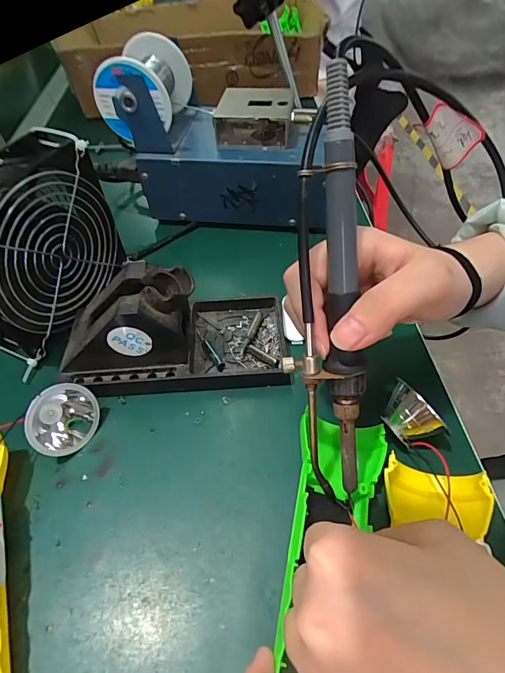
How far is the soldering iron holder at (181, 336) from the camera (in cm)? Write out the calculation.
Endpoints: (60, 364), (287, 349)
Actual span ~ 15.9 cm
Span in pixels = sqrt((287 - 60)**2 + (364 - 349)**2) = 227 px
Focal length ~ 400 px
Depth = focal length * actual span / span in pixels = 400 * 15.9 / 227 = 28.0 cm
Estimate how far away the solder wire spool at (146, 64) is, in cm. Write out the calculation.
Endpoints: (105, 122), (184, 54)
Actual span ~ 9.1 cm
Span in pixels = sqrt((184 - 105)**2 + (122 - 54)**2) = 104 px
Depth = focal length * actual span / span in pixels = 400 * 9.1 / 104 = 35.0 cm
